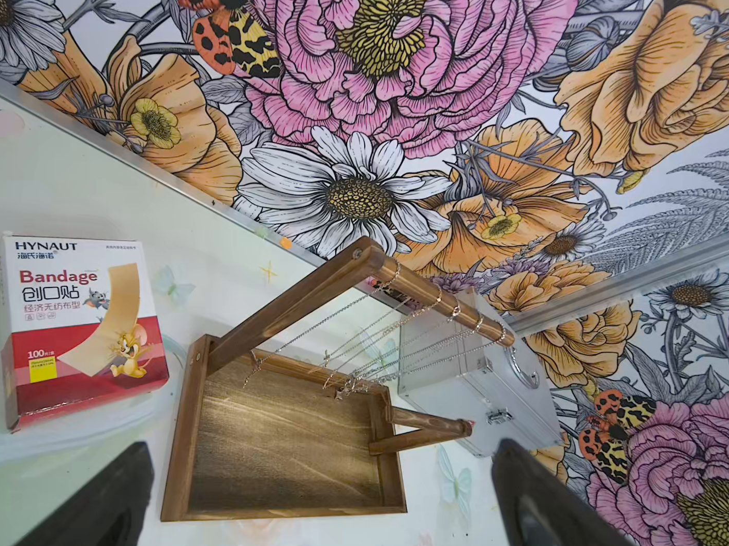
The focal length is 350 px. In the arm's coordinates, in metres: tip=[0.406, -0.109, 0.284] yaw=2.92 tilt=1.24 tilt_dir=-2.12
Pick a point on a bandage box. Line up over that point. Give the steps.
Bandage box: pixel (84, 354)
Going straight down, the gripper lands at: (72, 512)
Offset right in the picture ≈ -0.037 m, ignoring height (the point only appears right of the landing spot because of the viewpoint)
Offset up in the picture ≈ 0.093 m
Picture right, in the arm's axes = (cos(yaw), sin(yaw)) = (cos(2.92), sin(2.92)) = (-0.976, 0.220)
Picture up, in the arm's axes = (-sin(yaw), cos(yaw)) = (-0.220, -0.976)
Move = offset right × picture right + offset up × picture up = -0.037 × (-0.976, 0.220) + 0.093 × (-0.220, -0.976) = (0.016, -0.099) m
Target = tip + move = (0.406, -0.109) + (0.016, -0.099) = (0.422, -0.208) m
Length of the move = √(0.016² + (-0.099)²) = 0.100 m
Already lined up (within 0.02 m)? 0.100 ≥ 0.02, so no
